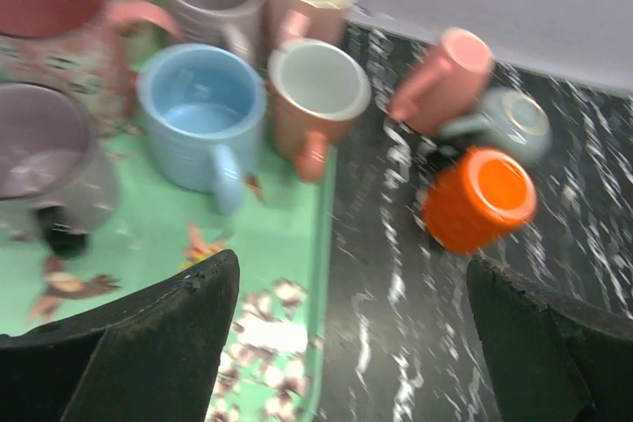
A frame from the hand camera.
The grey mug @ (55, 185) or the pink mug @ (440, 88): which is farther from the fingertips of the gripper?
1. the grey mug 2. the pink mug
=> 2
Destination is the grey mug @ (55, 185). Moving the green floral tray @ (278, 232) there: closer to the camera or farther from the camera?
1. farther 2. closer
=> 2
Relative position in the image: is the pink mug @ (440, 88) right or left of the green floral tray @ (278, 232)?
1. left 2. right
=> 2
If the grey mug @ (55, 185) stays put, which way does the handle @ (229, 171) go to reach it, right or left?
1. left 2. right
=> 1
